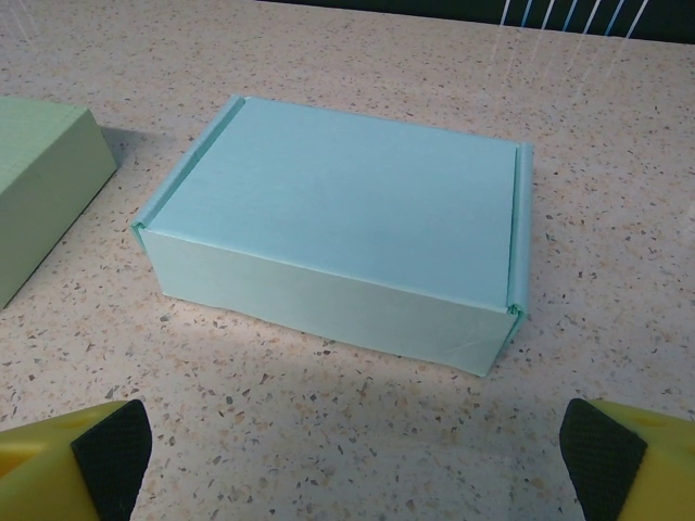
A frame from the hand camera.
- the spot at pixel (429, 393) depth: 17 centimeters.
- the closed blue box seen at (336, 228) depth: 17 centimeters.
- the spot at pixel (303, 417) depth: 16 centimeters.
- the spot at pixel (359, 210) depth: 17 centimeters.
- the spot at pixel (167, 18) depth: 38 centimeters.
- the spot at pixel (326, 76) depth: 32 centimeters.
